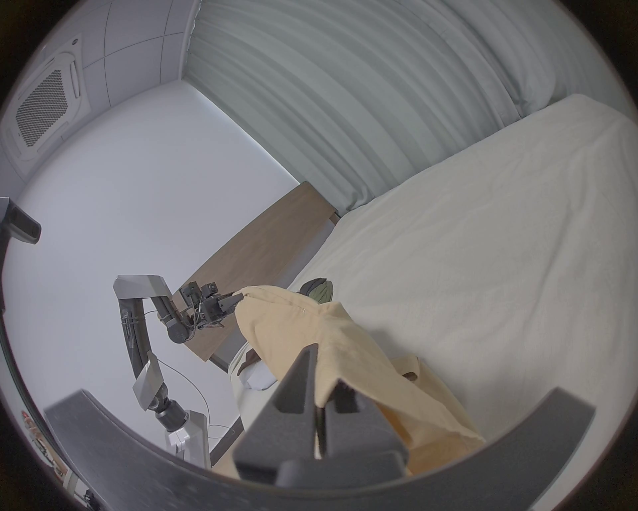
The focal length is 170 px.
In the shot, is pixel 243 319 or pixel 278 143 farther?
pixel 278 143

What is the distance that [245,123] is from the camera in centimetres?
124.8

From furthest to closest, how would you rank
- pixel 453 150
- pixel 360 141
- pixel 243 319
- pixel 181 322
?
pixel 360 141 → pixel 453 150 → pixel 181 322 → pixel 243 319

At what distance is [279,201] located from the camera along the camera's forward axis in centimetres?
128.9

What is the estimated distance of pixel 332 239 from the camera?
1.216 metres

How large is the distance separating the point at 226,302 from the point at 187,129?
1.691 metres

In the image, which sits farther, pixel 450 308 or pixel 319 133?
pixel 319 133

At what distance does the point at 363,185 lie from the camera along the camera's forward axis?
125.8cm

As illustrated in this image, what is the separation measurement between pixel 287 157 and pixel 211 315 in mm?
1393

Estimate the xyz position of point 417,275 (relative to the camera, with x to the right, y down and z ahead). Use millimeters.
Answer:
(235, 45, 373)

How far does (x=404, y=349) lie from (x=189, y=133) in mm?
1932

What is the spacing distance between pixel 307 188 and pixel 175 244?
1119mm

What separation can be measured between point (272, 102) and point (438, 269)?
156.1 centimetres

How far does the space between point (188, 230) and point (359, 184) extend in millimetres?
1272

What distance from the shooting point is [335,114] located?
95.1cm

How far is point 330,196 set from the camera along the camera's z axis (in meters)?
1.424

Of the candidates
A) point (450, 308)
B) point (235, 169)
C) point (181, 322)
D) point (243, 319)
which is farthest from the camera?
point (235, 169)

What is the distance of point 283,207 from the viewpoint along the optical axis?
129.3 centimetres

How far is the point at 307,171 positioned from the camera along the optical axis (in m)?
1.359

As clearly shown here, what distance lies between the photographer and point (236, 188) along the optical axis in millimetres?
1205

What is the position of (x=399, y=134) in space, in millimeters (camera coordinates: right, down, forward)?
(494, -737, 855)

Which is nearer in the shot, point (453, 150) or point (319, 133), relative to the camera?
point (453, 150)

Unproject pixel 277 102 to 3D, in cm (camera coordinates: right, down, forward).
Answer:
(-31.9, -119.2, 104.7)
